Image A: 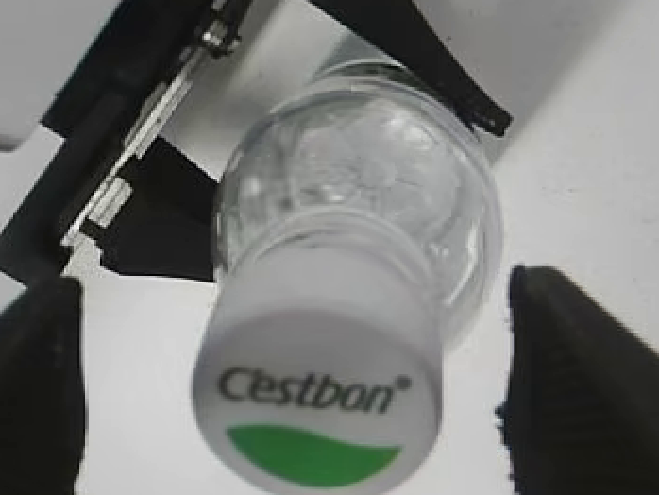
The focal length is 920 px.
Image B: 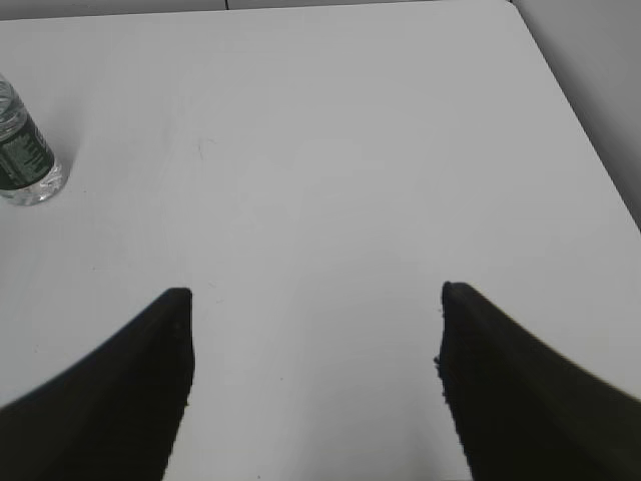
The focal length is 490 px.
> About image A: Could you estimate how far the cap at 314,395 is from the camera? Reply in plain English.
The cap at 314,395 appears at a camera distance of 115 mm.
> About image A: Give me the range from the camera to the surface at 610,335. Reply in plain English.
Along the camera's viewing axis, the surface at 610,335 is 101 mm out.
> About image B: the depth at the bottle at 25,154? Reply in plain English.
The bottle at 25,154 sits 403 mm from the camera.
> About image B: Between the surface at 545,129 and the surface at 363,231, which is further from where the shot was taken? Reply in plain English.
Of the pair the surface at 363,231 and the surface at 545,129, the one farther out is the surface at 545,129.
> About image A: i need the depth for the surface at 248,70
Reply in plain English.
In camera coordinates, the surface at 248,70 has a depth of 291 mm.
